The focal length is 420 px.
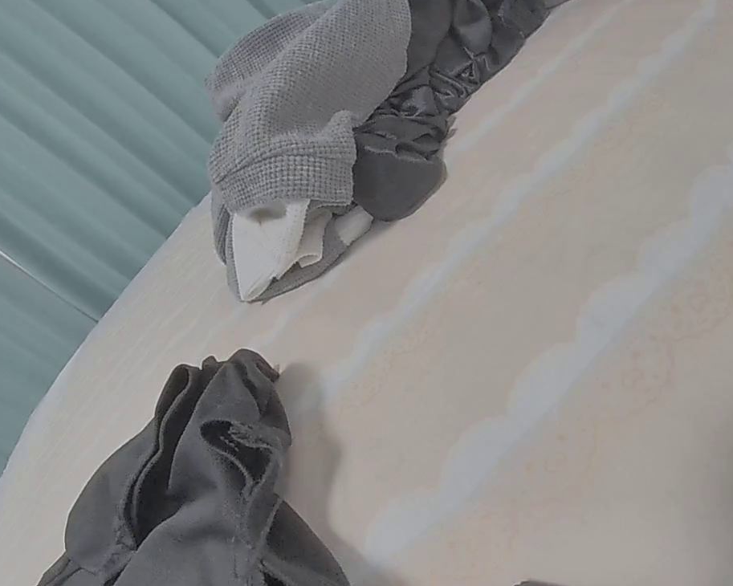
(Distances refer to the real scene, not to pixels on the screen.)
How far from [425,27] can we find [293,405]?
27.0cm

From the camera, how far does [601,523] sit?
3.06 inches

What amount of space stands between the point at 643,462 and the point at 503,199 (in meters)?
0.13

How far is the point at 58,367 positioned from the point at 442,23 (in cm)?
181.6

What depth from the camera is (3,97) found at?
103.6cm

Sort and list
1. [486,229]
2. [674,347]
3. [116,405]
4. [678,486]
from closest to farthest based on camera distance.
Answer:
[678,486], [674,347], [486,229], [116,405]

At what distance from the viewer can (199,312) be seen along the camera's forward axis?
378mm

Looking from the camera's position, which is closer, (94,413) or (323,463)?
(323,463)

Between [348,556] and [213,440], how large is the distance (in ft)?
0.21

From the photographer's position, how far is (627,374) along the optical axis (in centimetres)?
10.0

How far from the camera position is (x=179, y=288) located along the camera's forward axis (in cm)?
51.7

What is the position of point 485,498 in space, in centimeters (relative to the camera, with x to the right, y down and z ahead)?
(3.3, 5.2, 9.9)

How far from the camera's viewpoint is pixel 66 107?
1.13 m

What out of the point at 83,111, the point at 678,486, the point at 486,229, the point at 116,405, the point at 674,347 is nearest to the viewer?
the point at 678,486

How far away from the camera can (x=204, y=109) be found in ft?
4.24

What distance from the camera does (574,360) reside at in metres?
0.11

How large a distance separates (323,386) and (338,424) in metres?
0.03

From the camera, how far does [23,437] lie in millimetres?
983

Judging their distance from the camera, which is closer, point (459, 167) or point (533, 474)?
point (533, 474)

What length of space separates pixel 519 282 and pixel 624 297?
0.04 metres

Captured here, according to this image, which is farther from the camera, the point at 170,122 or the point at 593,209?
the point at 170,122

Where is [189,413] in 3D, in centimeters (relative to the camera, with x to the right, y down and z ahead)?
(-7.7, 5.0, 16.6)

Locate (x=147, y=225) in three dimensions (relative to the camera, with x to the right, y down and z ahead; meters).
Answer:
(-0.752, -0.265, 1.358)
